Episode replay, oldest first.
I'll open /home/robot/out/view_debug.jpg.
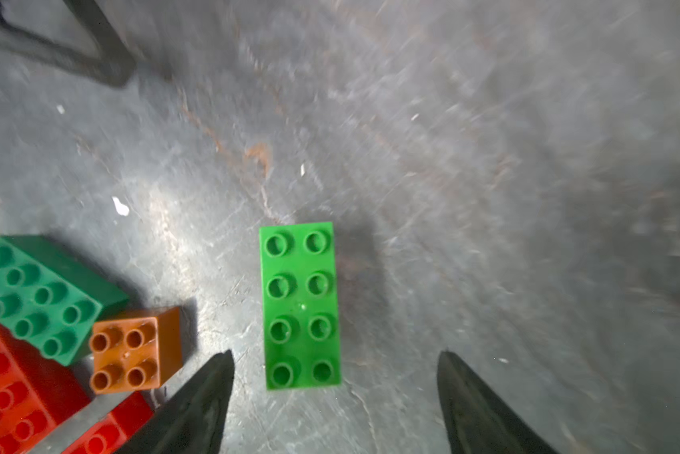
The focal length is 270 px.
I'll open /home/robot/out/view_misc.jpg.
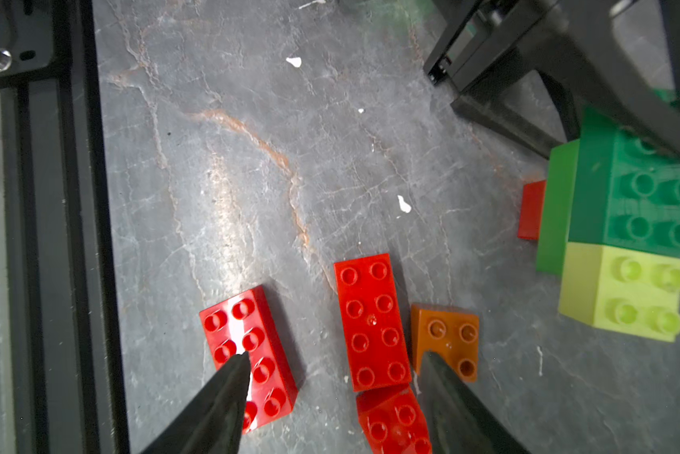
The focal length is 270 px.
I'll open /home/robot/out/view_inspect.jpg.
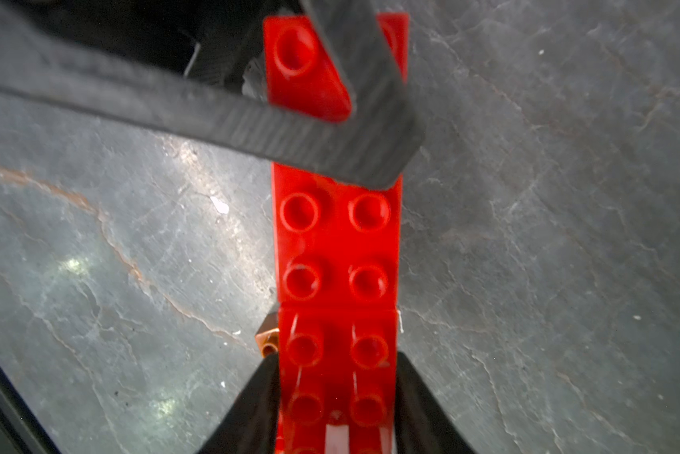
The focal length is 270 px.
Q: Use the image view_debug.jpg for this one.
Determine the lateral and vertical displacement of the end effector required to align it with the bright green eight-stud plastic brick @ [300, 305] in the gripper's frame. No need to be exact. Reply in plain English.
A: Move the gripper 16 mm to the left and 4 mm up.
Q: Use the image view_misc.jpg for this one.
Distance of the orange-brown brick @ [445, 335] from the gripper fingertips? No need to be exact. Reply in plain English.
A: About 75 mm from the orange-brown brick @ [445, 335].
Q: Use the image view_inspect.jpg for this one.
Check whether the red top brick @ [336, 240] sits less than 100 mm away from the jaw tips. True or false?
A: true
